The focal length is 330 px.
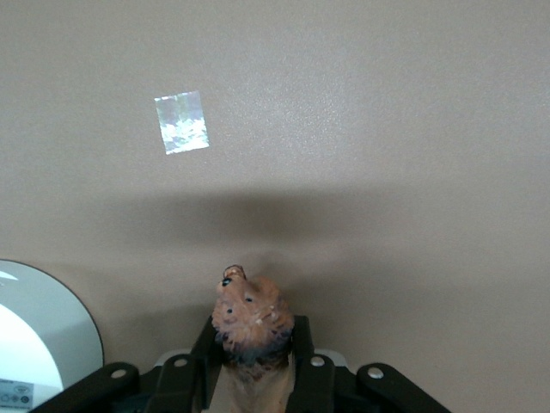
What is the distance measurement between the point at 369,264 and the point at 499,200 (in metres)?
0.082

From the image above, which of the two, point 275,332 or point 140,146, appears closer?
point 275,332

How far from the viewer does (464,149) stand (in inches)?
7.13

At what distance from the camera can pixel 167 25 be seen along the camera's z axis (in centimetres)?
16.7

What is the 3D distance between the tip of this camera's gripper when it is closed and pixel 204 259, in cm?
5.1

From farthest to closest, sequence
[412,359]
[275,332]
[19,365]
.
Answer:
[412,359]
[19,365]
[275,332]

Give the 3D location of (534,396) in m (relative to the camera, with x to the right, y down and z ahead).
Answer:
(0.157, 0.113, 0.203)

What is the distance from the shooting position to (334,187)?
0.181 m

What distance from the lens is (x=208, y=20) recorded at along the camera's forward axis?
0.168 m

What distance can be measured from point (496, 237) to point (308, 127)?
4.89 inches

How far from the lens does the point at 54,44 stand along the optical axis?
0.547 ft

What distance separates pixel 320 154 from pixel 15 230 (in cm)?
17.0

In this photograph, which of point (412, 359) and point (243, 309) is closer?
point (243, 309)

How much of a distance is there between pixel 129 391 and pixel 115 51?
0.156 m

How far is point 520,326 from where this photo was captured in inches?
7.73

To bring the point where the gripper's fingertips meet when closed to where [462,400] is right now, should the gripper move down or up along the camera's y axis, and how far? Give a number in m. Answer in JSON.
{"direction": "down", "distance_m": 0.054}

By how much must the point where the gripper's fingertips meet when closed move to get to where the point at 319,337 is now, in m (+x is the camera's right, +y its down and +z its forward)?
(0.035, 0.012, 0.029)

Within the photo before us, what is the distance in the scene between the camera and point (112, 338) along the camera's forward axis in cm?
18.9

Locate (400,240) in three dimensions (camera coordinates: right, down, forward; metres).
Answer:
(0.069, 0.017, 0.187)

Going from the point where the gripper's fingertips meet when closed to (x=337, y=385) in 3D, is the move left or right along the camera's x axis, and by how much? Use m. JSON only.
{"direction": "right", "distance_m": 0.030}

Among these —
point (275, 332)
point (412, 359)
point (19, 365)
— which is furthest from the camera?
point (412, 359)

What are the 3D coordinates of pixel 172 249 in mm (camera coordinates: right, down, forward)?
(-58, 22, 183)

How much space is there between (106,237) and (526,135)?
23.7 centimetres

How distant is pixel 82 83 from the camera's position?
0.557ft

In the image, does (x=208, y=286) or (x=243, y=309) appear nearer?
(x=243, y=309)

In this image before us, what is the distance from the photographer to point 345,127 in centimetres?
17.7

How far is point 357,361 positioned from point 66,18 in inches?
9.53
